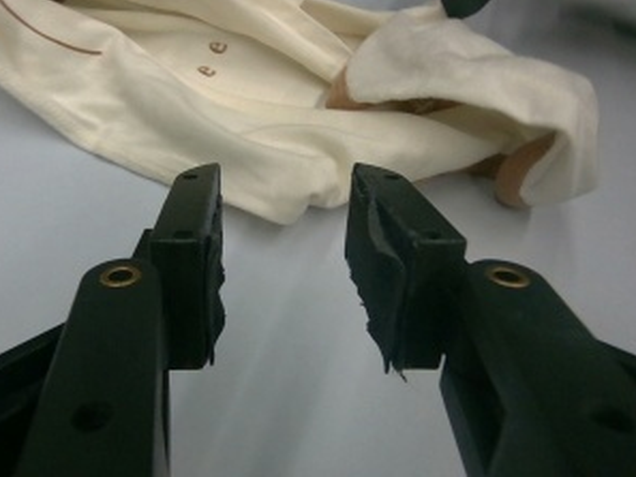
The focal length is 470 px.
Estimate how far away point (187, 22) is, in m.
0.212
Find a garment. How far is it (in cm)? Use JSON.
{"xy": [228, 101], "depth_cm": 19.9}
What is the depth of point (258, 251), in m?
0.166
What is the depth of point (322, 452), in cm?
13.3
